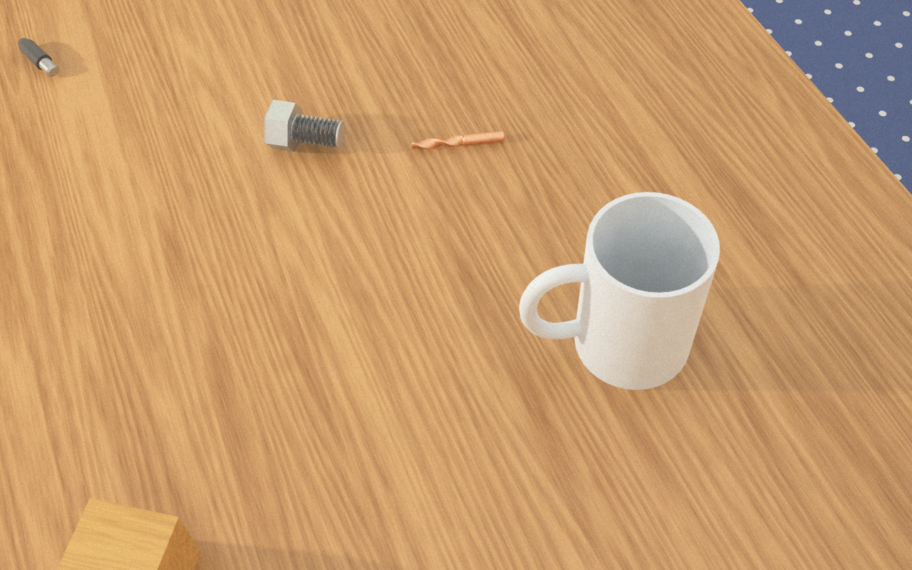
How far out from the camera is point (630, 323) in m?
0.557

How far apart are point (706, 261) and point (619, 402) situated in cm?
10.1

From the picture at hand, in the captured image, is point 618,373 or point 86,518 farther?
point 618,373

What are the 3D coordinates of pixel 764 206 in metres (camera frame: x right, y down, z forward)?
(0.207, -0.052, 0.689)

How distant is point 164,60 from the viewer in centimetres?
78.6

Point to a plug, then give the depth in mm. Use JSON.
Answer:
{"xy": [38, 56], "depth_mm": 774}

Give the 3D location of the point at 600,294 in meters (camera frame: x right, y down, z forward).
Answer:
(0.078, 0.005, 0.555)

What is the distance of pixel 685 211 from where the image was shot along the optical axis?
569 mm

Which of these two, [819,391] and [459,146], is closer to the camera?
[819,391]

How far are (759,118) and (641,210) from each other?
0.676 feet

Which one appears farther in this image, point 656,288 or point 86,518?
point 656,288

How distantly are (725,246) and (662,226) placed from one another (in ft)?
0.334

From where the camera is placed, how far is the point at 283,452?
596mm

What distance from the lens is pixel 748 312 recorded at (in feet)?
2.107

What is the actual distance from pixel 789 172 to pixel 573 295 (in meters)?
0.184

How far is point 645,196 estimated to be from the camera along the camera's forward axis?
0.570 meters

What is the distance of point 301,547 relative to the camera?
0.563 m

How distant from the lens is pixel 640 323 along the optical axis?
0.554m

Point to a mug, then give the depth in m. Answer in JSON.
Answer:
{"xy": [625, 316], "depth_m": 0.553}
